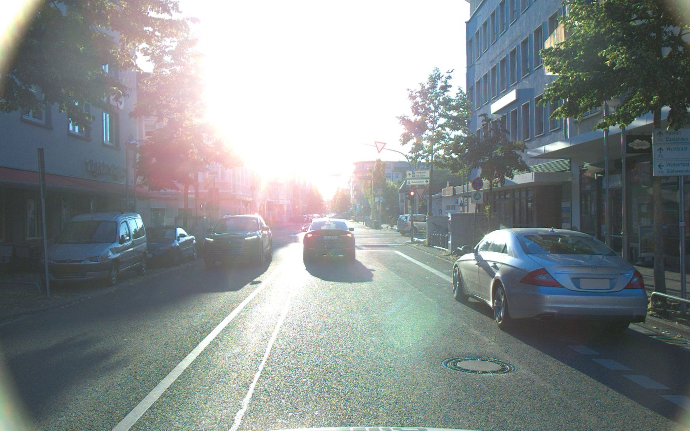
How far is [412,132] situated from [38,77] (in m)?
24.0

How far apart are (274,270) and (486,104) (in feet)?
76.0

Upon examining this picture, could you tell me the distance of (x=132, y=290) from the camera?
13155 mm

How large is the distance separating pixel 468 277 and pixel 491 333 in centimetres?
264

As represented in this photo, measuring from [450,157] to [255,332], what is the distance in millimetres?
26019

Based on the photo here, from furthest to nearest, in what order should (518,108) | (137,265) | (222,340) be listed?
(518,108) > (137,265) > (222,340)

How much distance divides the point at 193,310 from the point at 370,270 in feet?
26.0

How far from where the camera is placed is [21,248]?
17.1m

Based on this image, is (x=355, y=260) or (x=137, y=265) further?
(x=355, y=260)

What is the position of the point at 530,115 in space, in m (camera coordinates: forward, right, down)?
(28.21, 8.73, -4.48)

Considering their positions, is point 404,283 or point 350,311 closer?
point 350,311

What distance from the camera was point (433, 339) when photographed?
24.1ft

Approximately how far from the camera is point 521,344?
7.25m

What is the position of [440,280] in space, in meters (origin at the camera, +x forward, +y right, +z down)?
(14.45, 2.24, 1.63)

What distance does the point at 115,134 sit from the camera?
2749 cm

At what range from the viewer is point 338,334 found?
7.53 m

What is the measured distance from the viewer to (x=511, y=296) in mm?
7981

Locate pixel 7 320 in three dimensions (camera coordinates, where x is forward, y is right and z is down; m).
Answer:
(9.69, -5.73, 1.72)

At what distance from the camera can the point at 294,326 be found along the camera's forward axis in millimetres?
8243

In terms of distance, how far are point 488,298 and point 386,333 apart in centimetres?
266

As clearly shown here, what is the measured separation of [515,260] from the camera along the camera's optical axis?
8.07 m

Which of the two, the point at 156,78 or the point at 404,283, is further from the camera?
the point at 156,78

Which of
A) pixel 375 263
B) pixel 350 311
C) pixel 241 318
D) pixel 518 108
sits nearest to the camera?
pixel 241 318
